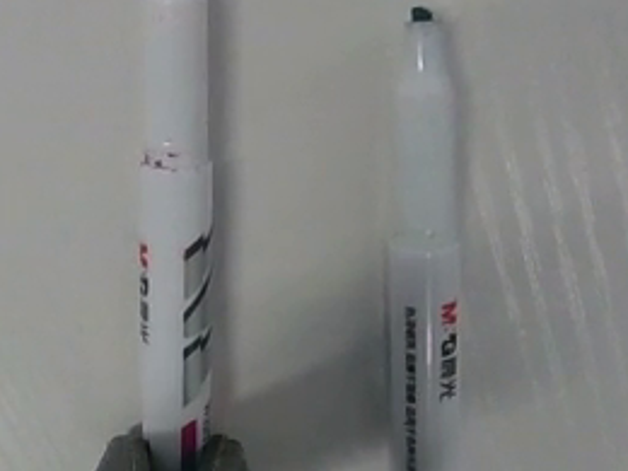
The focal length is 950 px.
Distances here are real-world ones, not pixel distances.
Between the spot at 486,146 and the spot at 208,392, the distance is 2 in.
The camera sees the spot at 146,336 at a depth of 5 in.
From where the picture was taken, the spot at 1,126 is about 5 in away.
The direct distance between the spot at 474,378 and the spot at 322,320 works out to 1 in.
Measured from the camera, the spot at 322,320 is 6 in away.
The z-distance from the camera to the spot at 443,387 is 5 in.
